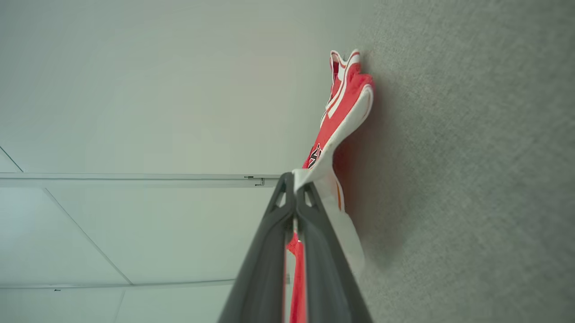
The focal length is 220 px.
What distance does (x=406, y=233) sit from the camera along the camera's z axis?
0.151 meters

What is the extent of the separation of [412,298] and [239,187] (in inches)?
27.54

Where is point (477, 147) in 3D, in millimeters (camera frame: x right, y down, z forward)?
(93, -6, 107)

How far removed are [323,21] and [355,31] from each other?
1.033 feet

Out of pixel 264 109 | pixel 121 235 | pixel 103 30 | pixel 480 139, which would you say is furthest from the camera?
pixel 121 235

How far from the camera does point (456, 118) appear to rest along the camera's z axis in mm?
118

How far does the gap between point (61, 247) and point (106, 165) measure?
0.515 meters

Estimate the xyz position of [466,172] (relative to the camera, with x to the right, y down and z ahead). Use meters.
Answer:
(0.092, 0.007, 0.112)

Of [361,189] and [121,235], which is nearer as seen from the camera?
[361,189]

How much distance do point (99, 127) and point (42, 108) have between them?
124 mm

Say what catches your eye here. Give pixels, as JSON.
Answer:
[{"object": "garment", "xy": [346, 99]}]

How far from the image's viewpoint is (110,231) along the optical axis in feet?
2.691

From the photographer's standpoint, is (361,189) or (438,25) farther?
(361,189)

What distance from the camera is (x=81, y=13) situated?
16.06 inches

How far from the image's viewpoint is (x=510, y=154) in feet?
0.305

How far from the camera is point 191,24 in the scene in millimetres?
454

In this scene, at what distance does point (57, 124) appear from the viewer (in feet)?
1.753

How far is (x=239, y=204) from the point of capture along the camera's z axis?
858mm
